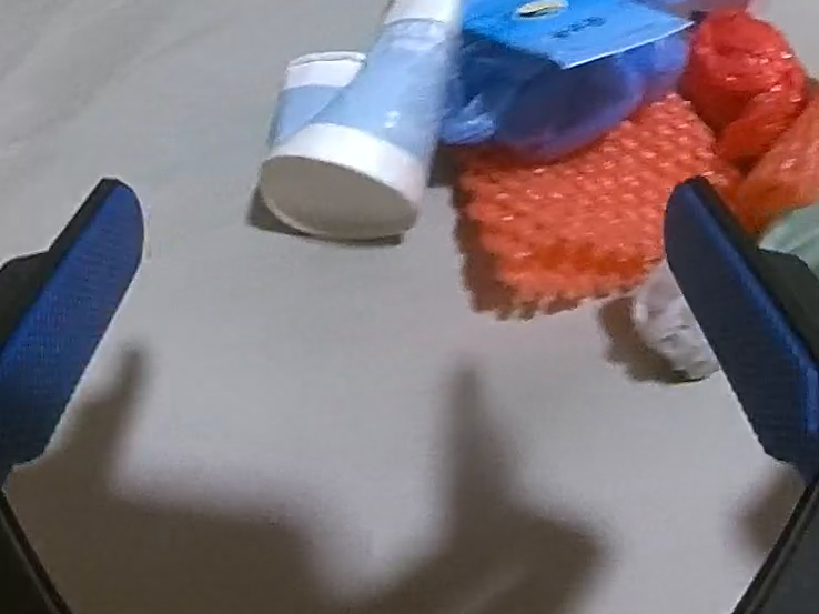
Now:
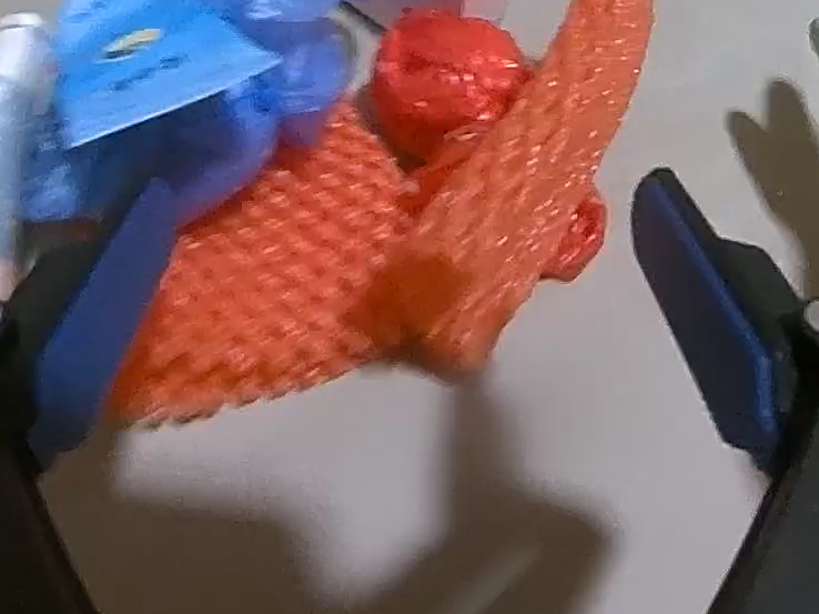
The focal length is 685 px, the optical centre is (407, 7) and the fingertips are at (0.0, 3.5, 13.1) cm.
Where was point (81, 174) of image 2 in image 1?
[504, 105]
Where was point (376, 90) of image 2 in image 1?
[692, 67]
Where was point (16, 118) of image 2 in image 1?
[446, 56]
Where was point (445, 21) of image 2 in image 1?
[742, 19]
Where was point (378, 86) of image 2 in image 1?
[695, 63]
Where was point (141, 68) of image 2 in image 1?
[570, 23]
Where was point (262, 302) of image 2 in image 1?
[631, 213]
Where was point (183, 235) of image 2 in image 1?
[560, 163]
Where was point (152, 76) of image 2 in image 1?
[582, 29]
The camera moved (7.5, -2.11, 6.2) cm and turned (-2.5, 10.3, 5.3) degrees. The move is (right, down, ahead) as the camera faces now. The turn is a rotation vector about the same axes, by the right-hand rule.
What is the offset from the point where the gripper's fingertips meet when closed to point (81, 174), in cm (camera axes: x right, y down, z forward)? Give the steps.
Match in image 1: (504, 105)
Lens distortion: too large to triangulate
Depth by eye ≈ 15.5 cm
Right of the camera ≈ -8.2 cm
Down from the camera ≈ 4.2 cm
From the fingertips = (right, down, depth) − fingertips = (-8.2, 4.2, 15.5) − (0.0, 3.5, 13.1) = (-8.2, 0.7, 2.4) cm
Would closing now pinch that exact spot? no
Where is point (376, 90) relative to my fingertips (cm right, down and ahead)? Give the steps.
Match in image 1: (692, 67)
Lens distortion: too large to triangulate
Depth by eye ≈ 20.2 cm
Right of the camera = (x − centre x) × depth / focal length = (376 − 407) × 20.2 / 685 = -0.9 cm
Down from the camera = (y − centre y) × depth / focal length = (90 − 7) × 20.2 / 685 = 2.4 cm
From the fingertips = (right, down, depth) − fingertips = (-0.9, 2.4, 20.2) − (0.0, 3.5, 13.1) = (-0.9, -1.1, 7.1) cm
Would closing now pinch that exact spot? no
